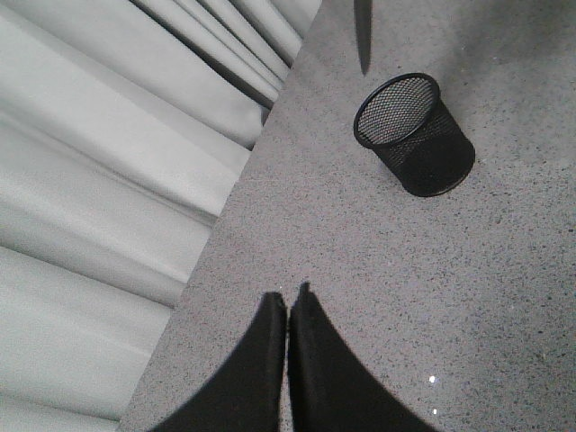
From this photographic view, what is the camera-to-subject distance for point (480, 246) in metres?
0.402

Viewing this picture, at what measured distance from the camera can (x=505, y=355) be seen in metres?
0.343

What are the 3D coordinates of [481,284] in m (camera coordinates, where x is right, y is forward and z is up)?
(0.165, 0.382, -0.074)

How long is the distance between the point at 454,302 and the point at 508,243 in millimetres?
69

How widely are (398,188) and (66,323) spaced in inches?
16.49

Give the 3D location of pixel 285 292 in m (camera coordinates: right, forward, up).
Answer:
(-0.003, 0.523, -0.111)

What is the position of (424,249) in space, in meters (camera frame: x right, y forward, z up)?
(0.133, 0.436, -0.051)

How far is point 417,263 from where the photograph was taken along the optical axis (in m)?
0.433

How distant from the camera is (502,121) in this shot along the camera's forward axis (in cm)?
45.7

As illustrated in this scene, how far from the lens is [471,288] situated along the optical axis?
0.387m

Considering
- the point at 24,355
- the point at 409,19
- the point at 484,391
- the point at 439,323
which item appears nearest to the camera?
the point at 484,391

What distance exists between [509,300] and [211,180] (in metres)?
0.461

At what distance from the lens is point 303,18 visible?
870 mm

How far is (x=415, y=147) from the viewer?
408mm

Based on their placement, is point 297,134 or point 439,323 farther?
point 297,134

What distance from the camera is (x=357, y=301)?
1.490 feet

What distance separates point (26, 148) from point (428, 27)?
0.537m

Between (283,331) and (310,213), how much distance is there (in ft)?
1.573

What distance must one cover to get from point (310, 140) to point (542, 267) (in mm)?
369

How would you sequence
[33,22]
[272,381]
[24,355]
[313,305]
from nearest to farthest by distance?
[272,381] < [313,305] < [24,355] < [33,22]

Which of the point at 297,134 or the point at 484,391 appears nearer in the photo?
the point at 484,391

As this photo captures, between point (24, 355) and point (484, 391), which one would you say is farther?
point (24, 355)

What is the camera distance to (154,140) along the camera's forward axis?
624mm
